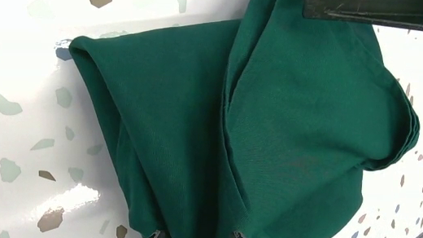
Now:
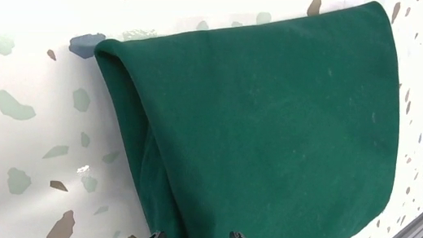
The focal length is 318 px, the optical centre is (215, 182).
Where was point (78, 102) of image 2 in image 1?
[61, 99]
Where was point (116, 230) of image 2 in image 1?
[105, 219]
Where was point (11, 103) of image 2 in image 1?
[0, 100]
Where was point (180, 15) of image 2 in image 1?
[153, 19]
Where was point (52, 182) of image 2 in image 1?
[40, 172]
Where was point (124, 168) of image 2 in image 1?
[108, 160]
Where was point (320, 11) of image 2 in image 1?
hidden
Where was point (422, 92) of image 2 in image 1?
out of view
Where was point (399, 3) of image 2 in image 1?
hidden
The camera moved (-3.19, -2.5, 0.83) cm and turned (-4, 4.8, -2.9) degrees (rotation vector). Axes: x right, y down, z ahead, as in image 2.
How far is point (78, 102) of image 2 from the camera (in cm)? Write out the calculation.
Match in image 1: (61, 99)
Lens distortion: small
Corrected for the turn = (61, 99) rotated by (4, -4.8, 2.9) degrees = (28, 61)
Shift in x = 28 - 78 = -50 px
Pixels from centre = 28 - 215 = -187 px
Depth = (focal length * move right - pixels from centre * move ahead) / shift = (318 * (-3.19) - (-187) * 0.83) / (-50) = (-1014.42 - (-155.21)) / (-50) = -859.21 / (-50) = 17.2 cm
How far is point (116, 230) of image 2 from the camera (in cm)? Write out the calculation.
Match in image 1: (105, 219)
Lens distortion: small
Corrected for the turn = (105, 219) rotated by (4, -4.8, 2.9) degrees = (74, 191)
Shift in x = 74 - 116 = -42 px
Pixels from centre = 74 - 215 = -141 px
Depth = (focal length * move right - pixels from centre * move ahead) / shift = (318 * (-3.19) - (-141) * 0.83) / (-42) = (-1014.42 - (-117.03)) / (-42) = -897.39 / (-42) = 21.4 cm
